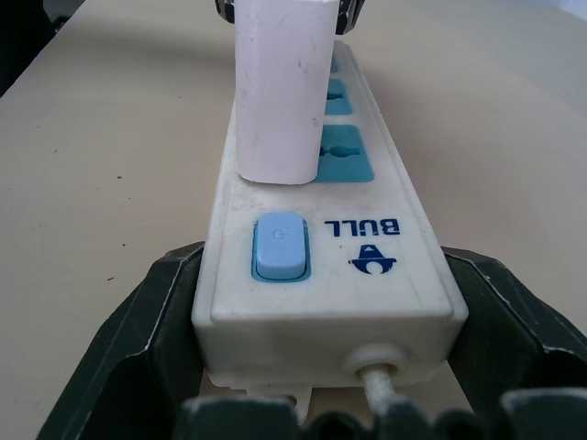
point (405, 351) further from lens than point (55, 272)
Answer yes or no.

no

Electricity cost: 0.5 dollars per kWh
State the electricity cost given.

0.5 dollars per kWh

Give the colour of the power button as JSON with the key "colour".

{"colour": "blue"}

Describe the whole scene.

A white BULL power strip with teal sockets and a blue button lies on a pale, plain surface, with its cable running towards the camera. A white plug or adapter stands in one of the sockets. Dark gripper fingers are on either side of the strip at the bottom of the view.

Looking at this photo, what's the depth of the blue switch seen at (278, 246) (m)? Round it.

0.08 metres

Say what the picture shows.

A white power strip with something white plugged into it sits between dark gripper fingers on a pale surface.

